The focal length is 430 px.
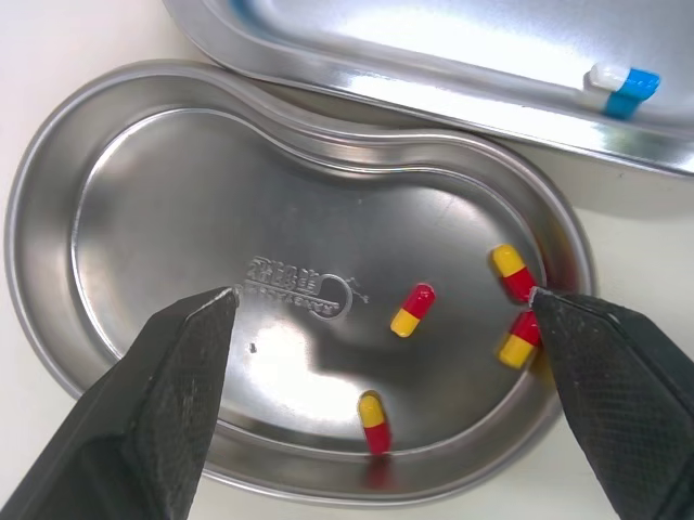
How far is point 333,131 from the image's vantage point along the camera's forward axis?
12.8 cm

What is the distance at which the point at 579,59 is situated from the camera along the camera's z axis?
0.136m

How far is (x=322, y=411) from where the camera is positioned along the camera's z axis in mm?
141

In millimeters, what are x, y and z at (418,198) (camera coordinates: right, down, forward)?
(22, -20, 139)

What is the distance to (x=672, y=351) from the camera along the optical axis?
0.215 feet

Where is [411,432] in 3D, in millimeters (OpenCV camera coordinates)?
(20, 55, 135)

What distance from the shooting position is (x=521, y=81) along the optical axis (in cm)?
13.8

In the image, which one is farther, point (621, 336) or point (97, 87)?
point (97, 87)

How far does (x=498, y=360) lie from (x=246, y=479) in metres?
0.084

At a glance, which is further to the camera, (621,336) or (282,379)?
(282,379)

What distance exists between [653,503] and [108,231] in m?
0.165

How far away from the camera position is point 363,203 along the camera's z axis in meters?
0.141

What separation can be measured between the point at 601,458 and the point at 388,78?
0.340ft

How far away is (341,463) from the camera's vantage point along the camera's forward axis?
135mm

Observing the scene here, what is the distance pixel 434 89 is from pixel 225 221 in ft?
0.265

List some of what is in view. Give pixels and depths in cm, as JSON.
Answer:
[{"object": "shiny steel kidney dish", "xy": [152, 195], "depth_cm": 15.2}]

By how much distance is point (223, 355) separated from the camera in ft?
0.302
